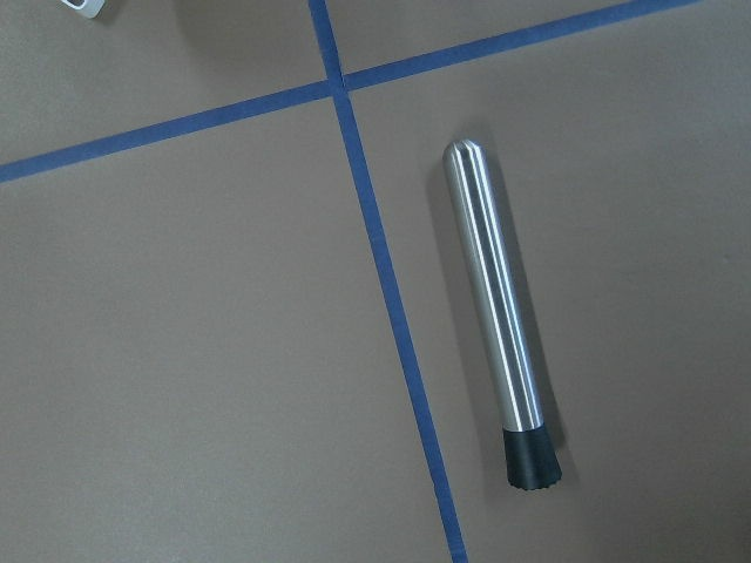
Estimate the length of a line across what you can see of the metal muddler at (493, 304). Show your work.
Actual span ≈ 20.7 cm
Edges: (454, 142), (537, 487)
Span in the image = √((537 − 454)² + (487 − 142)²) = 355 px
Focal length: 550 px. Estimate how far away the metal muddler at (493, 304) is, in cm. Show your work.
Distance from the camera = focal length × actual span ÷ span in the image = 550 × 20.7 ÷ 355 = 32.1 cm
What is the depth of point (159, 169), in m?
0.325
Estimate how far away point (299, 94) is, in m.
0.323
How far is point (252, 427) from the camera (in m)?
0.340
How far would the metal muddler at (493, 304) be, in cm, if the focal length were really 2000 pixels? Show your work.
Distance from the camera = focal length × actual span ÷ span in the image = 2000 × 20.7 ÷ 355 = 116.6 cm
